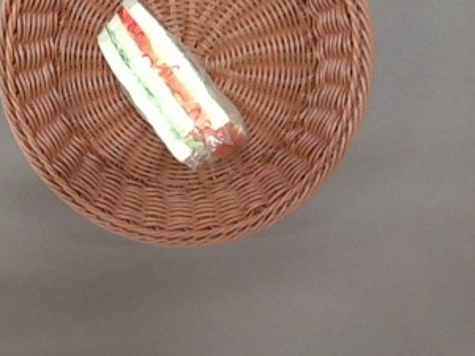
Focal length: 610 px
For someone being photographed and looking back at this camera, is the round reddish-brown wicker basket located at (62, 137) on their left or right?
Right.
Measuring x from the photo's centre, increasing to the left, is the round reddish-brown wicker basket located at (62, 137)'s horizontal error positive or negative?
Positive.
